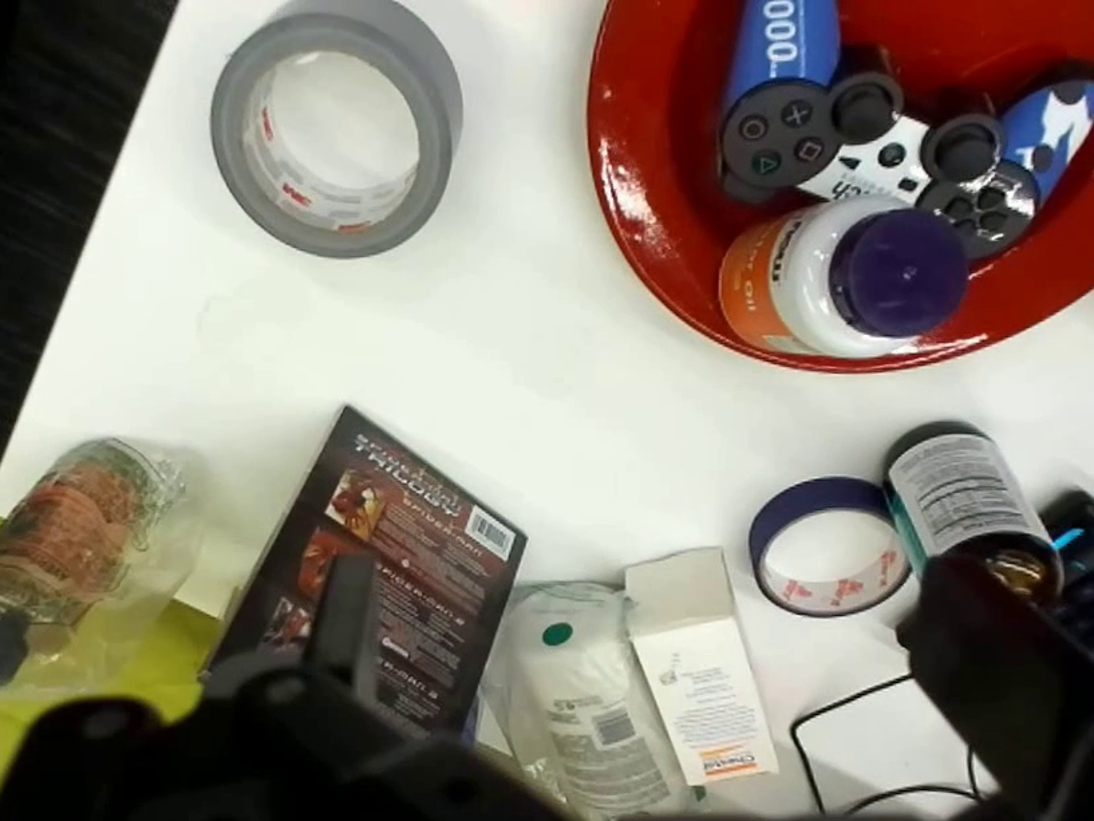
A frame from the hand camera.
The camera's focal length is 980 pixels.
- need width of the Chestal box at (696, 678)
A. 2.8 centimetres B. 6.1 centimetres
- B
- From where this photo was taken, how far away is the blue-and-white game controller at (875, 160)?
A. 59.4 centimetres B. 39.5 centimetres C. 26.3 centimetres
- B
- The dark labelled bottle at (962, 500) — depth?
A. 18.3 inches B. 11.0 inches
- A
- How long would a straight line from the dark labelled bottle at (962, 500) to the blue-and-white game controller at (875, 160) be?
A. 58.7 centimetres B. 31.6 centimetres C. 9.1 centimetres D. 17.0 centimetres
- D
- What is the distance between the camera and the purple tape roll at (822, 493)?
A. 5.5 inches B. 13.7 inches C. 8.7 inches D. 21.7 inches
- D
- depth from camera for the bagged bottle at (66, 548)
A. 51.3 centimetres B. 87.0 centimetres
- A
